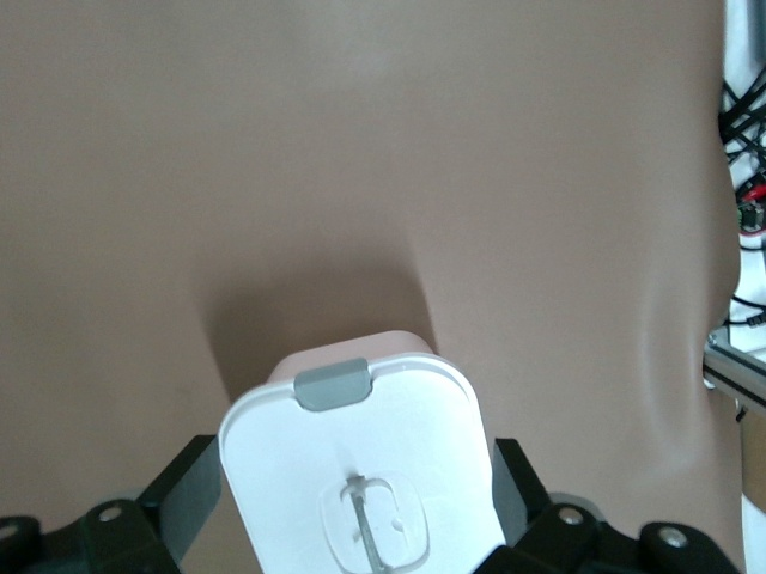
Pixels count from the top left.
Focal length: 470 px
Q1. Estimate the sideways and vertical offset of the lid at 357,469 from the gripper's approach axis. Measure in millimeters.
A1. Left: 17 millimeters / down: 119 millimeters.

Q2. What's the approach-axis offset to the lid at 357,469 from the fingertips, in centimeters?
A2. 24.2 centimeters.

